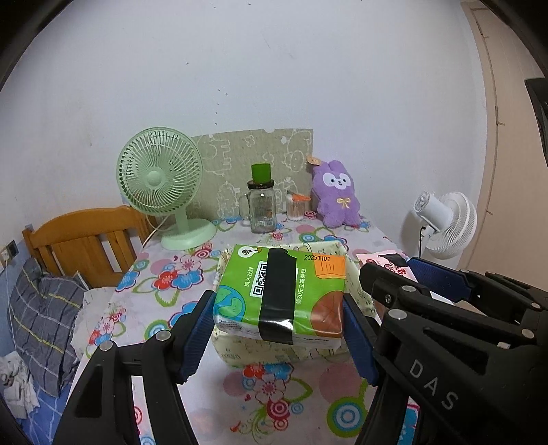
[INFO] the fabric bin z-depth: 222 mm
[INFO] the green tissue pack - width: 68 mm
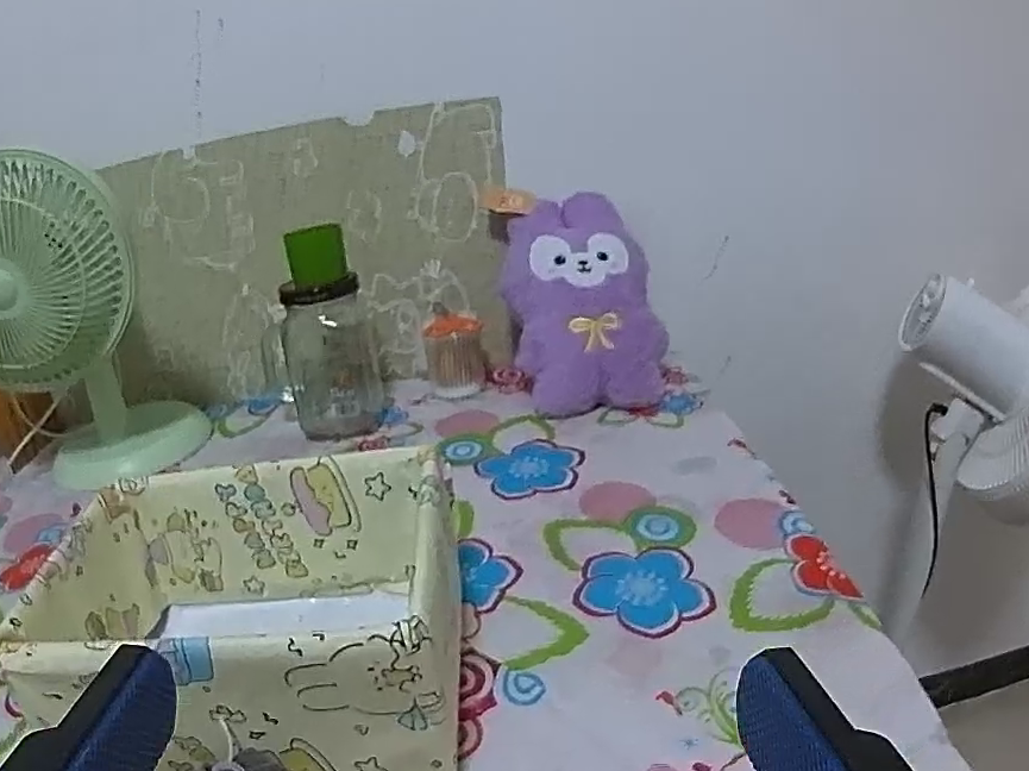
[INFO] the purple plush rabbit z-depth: 625 mm
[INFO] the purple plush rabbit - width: 128 mm
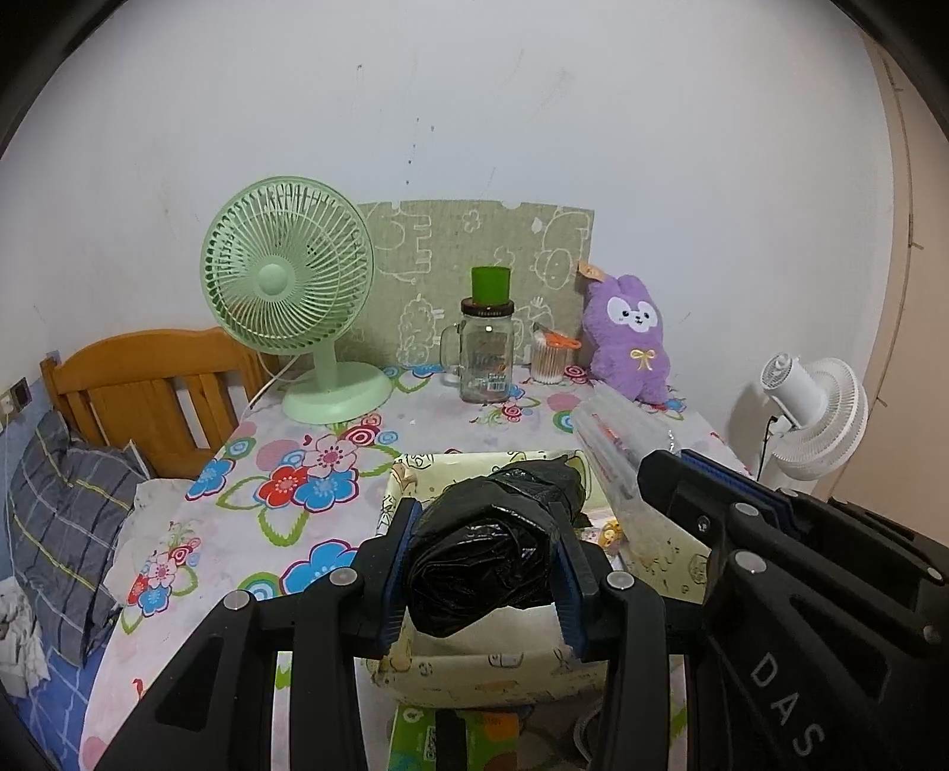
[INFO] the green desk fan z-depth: 348 mm
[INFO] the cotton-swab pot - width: 66 mm
